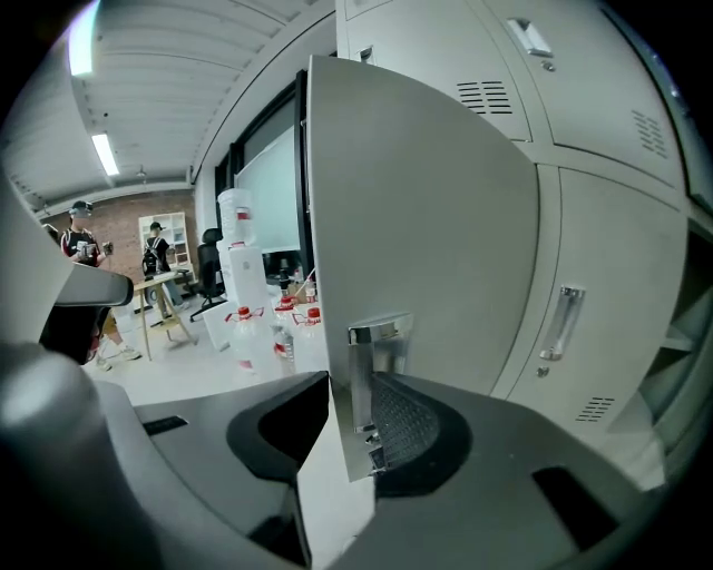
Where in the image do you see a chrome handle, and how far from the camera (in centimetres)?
362,384, 11 centimetres
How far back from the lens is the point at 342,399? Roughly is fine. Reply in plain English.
That's 11 centimetres.
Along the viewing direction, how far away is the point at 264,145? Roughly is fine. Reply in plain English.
Roughly 158 centimetres from the viewpoint.
